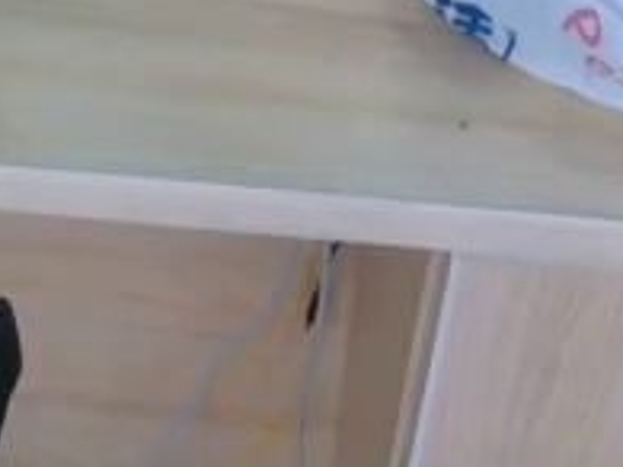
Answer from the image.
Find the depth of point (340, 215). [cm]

I'd say 35.1 cm.

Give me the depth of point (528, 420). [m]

Somewhere near 0.401 m.

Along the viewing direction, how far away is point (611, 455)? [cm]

It's 41.1 cm away.

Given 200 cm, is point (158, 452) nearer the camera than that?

yes

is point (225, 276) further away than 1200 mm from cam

no

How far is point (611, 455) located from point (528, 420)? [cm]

About 4.1 cm apart.

